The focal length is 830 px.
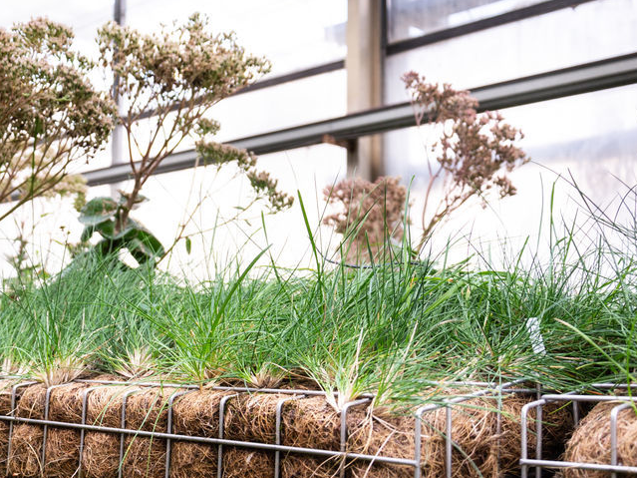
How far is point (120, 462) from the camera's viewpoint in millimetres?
1384

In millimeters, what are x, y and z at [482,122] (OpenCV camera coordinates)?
(612, -439, 3224)

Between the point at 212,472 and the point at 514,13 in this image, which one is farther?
the point at 514,13

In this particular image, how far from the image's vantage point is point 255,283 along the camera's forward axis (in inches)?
64.5

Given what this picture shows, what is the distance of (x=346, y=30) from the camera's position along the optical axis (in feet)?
15.9

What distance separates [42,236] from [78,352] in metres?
1.96

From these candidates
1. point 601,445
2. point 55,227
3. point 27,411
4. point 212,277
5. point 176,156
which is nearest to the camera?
point 601,445

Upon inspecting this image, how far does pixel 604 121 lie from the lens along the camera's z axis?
13.1ft

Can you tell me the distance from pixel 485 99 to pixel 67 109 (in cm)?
218

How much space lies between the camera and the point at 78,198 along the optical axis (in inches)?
127

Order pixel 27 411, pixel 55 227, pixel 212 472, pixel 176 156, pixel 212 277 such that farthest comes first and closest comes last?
pixel 176 156 > pixel 55 227 > pixel 212 277 > pixel 27 411 > pixel 212 472

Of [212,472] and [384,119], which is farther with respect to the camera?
[384,119]

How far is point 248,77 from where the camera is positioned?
2.66 m

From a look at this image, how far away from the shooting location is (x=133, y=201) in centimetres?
273

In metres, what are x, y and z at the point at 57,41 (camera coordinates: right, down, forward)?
(-0.82, -0.62, 2.53)

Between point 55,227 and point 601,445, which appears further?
point 55,227

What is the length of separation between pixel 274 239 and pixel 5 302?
1.64m

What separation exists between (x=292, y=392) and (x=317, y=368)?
7 cm

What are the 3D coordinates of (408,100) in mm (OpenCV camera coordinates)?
(469, -739, 4518)

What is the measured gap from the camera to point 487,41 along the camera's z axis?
4.45 metres

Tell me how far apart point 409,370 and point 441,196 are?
3238mm

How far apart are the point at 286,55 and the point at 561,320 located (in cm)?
413

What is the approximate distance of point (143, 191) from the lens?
565 cm
